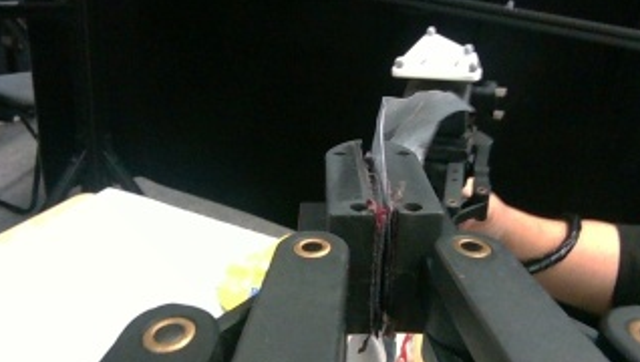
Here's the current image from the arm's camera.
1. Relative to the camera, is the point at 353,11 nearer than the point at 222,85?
Yep
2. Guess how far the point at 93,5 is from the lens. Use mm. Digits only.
1156
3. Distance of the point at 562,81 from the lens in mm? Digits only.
949
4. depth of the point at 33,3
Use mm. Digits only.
1165
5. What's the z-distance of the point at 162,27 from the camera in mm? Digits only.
1182
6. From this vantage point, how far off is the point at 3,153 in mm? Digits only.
2075
